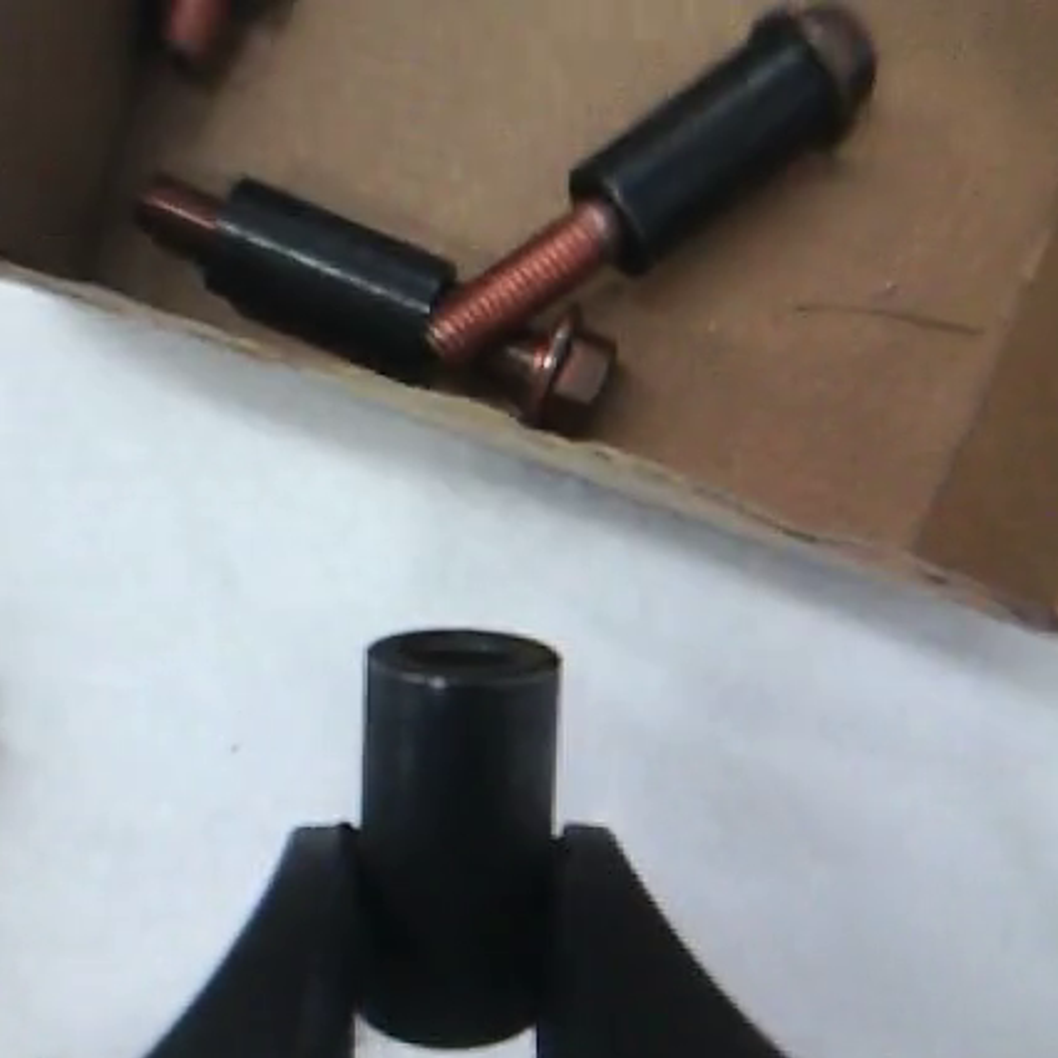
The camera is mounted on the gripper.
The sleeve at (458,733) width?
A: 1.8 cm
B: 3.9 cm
A

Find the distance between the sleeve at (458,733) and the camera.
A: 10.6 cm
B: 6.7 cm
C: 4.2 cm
A

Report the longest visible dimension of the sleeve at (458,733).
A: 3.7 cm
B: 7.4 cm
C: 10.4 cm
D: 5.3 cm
A

